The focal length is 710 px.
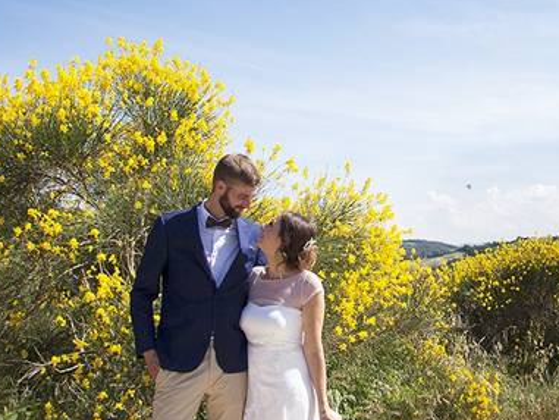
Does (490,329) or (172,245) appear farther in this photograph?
(490,329)

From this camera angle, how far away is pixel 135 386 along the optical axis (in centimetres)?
454

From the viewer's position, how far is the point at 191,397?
3.61 metres

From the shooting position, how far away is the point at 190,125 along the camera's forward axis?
233 inches

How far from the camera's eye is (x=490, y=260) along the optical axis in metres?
12.2

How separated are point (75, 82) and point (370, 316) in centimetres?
308

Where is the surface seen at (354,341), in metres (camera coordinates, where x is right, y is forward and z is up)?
(0.64, 5.89, -1.08)

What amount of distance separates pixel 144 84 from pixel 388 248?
2.45 m

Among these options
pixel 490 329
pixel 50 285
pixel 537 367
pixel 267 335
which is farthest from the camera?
pixel 490 329

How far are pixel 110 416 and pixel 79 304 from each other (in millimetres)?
791

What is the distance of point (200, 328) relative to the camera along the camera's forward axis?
11.7 feet

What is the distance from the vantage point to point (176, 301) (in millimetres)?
3640

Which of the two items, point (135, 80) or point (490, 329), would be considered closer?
point (135, 80)

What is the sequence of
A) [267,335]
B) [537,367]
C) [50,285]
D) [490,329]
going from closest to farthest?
[267,335] → [50,285] → [537,367] → [490,329]

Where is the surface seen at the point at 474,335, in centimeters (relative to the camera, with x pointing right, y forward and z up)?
(329, 1164, -210)

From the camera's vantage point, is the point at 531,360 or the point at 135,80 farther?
the point at 531,360

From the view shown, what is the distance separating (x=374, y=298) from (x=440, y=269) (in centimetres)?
405

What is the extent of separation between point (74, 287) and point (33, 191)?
101 centimetres

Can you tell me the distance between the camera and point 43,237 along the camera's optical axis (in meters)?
5.67

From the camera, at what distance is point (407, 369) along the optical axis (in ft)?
21.0

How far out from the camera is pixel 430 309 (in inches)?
275

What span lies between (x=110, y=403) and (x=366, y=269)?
2223 millimetres

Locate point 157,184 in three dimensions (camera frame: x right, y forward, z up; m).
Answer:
(-0.86, 5.40, 0.19)
